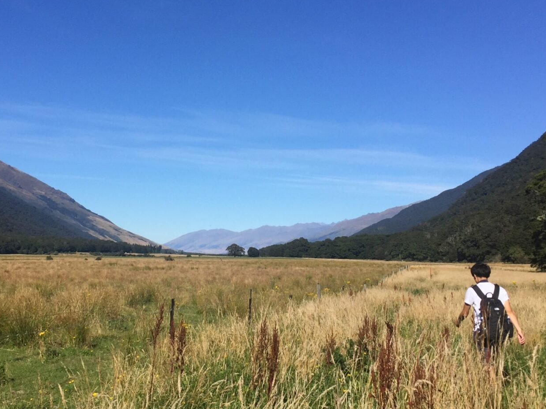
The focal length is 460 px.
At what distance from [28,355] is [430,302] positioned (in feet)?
29.4

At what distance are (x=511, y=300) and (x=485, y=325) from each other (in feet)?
31.0

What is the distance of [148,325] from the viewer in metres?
8.61

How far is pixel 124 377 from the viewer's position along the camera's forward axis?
457 cm

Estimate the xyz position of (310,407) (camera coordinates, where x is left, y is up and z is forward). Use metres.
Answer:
(-0.33, -1.85, 4.28)

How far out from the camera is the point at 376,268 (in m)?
49.8

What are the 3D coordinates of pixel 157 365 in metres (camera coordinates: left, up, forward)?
(1.26, -1.75, 4.88)

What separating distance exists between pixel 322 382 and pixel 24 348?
18.9 ft

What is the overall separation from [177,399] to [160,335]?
3979mm

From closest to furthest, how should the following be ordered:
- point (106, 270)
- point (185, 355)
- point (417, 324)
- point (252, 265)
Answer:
point (185, 355), point (417, 324), point (106, 270), point (252, 265)

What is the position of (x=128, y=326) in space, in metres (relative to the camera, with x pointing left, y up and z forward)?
(3.30, -2.78, 10.19)

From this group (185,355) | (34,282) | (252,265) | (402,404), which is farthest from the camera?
(252,265)

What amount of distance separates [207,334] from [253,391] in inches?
96.7

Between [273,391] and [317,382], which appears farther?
[317,382]

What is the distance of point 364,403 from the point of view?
334cm

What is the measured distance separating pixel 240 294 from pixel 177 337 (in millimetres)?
10881

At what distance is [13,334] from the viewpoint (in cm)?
805

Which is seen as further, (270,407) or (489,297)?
(489,297)

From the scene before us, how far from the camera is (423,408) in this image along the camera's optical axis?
3124 mm

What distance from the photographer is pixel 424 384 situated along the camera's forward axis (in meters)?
3.69

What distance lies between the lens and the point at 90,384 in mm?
5618

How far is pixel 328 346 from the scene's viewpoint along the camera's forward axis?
582cm

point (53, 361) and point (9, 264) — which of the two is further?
point (9, 264)
